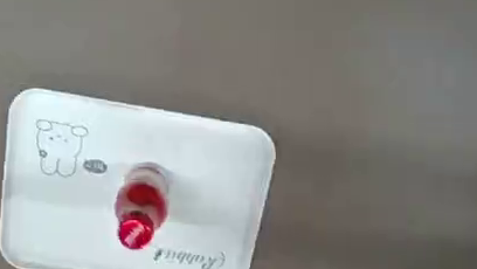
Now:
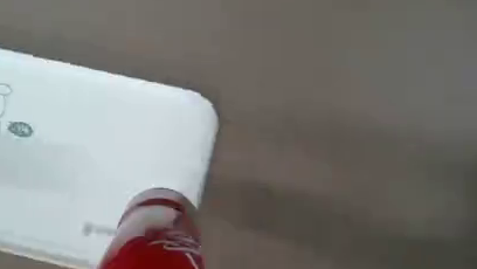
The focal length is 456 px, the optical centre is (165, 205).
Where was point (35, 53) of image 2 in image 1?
[109, 97]
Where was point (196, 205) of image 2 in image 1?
[256, 230]
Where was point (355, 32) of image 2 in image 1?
[390, 69]
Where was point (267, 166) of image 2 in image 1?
[318, 187]
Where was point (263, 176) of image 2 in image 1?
[315, 196]
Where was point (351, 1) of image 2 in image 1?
[385, 44]
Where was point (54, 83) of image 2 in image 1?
[127, 124]
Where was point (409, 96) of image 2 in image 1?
[437, 121]
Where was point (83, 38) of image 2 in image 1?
[154, 83]
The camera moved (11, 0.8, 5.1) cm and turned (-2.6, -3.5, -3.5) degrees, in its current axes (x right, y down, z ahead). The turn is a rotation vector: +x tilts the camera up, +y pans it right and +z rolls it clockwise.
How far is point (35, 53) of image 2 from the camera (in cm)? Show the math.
Match in image 1: (109, 97)
Lens distortion: small
Without the rotation = (109, 97) rotated by (2.6, 3.5, 3.5) degrees = (144, 73)
Shift in x = 144 - 35 = 109 px
Pixels from centre = 144 - 165 = -21 px
Depth = (focal length · move right - pixels from centre · move ahead) / shift = (456 · 11 - (-21) · 5.1) / 109 = (5016 - (-107.1)) / 109 = 5123.1 / 109 = 47.0 cm
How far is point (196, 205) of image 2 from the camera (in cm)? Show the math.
Match in image 1: (256, 230)
Lens distortion: small
Without the rotation = (256, 230) rotated by (2.6, 3.5, 3.5) degrees = (284, 216)
Shift in x = 284 - 196 = 88 px
Pixels from centre = 284 - 165 = 119 px
Depth = (focal length · move right - pixels from centre · move ahead) / shift = (456 · 11 - 119 · 5.1) / 88 = (5016 - 606.9) / 88 = 4409.1 / 88 = 50.1 cm
